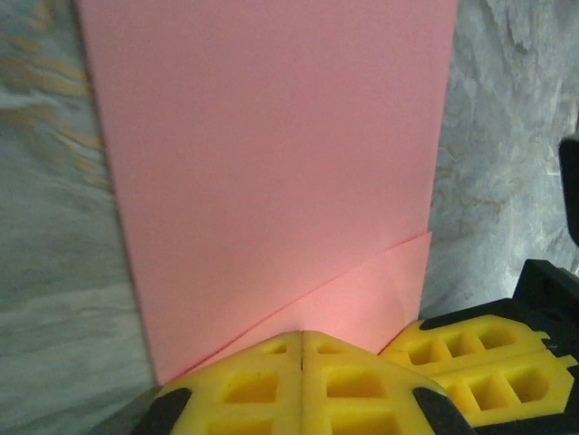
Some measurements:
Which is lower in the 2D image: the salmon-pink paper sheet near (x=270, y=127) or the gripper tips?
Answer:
The gripper tips
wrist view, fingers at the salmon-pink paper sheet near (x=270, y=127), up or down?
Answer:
Up
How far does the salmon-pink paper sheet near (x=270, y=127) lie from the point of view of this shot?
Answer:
2.8 in
